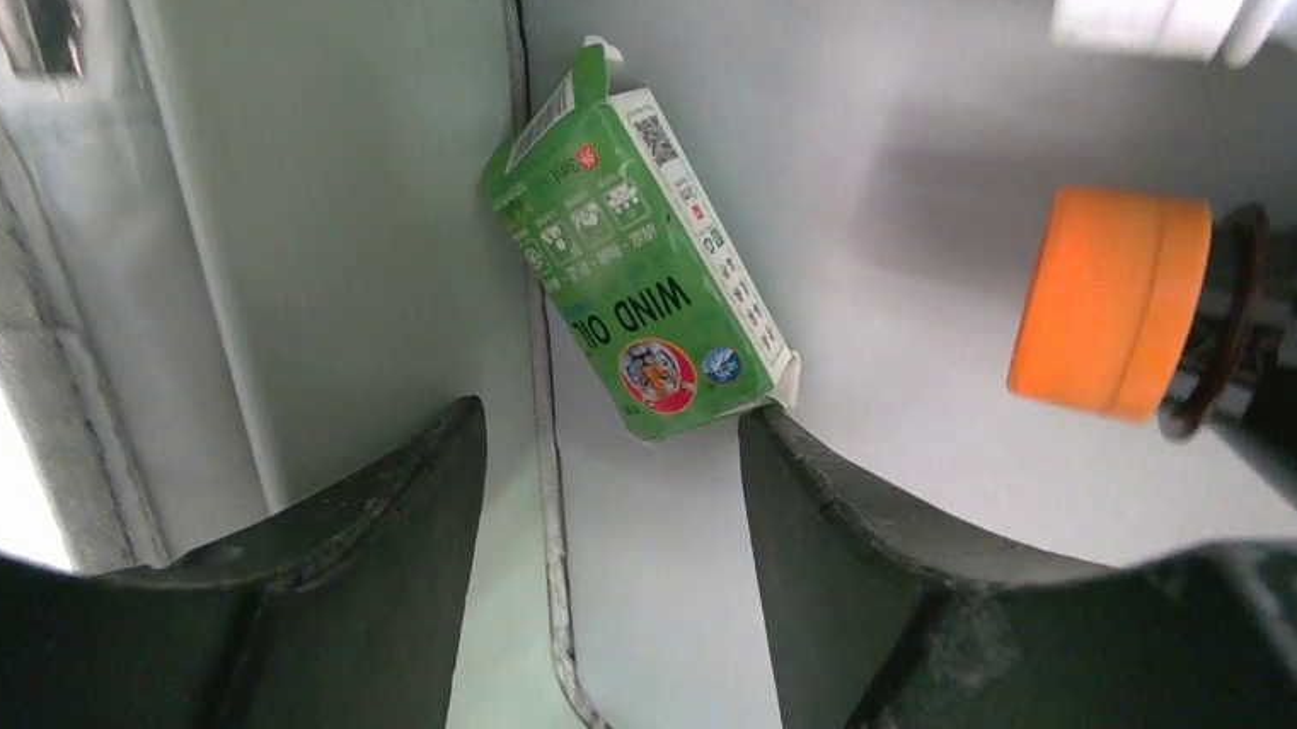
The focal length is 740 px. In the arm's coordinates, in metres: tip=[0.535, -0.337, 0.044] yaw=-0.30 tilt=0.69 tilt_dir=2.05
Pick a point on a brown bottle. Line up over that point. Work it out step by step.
Brown bottle: pixel (1180, 321)
Where the gripper would land: (610, 411)
Gap right in the image ≈ 0.083 m
Gap up in the image ≈ 0.044 m
Image right, in the arm's axes = (cos(yaw), sin(yaw)) = (cos(-0.30), sin(-0.30)) = (0.955, -0.296)
Image up, in the arm's axes = (-sin(yaw), cos(yaw)) = (0.296, 0.955)
Move = gap right · image right + gap up · image up = 0.083 · (0.955, -0.296) + 0.044 · (0.296, 0.955) = (0.092, 0.017) m
Goal = tip + move = (0.535, -0.337) + (0.092, 0.017) = (0.627, -0.320) m
Length of the move = √(0.092² + 0.017²) = 0.094 m
Lined up before the move (within 0.02 m)? 0.094 ≥ 0.02, so no
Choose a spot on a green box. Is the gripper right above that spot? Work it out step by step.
Green box: pixel (592, 188)
Where the gripper would land: (610, 411)
Gap right in the image ≈ 0.000 m
Gap up in the image ≈ 0.047 m
Image right, in the arm's axes = (cos(yaw), sin(yaw)) = (cos(-0.30), sin(-0.30)) = (0.955, -0.296)
Image up, in the arm's axes = (-sin(yaw), cos(yaw)) = (0.296, 0.955)
Move = gap right · image right + gap up · image up = 0.000 · (0.955, -0.296) + 0.047 · (0.296, 0.955) = (0.014, 0.045) m
Goal = tip + move = (0.535, -0.337) + (0.014, 0.045) = (0.549, -0.292) m
Length of the move = √(0.014² + 0.045²) = 0.047 m
Lined up (within 0.02 m)? 0.047 ≥ 0.02, so no
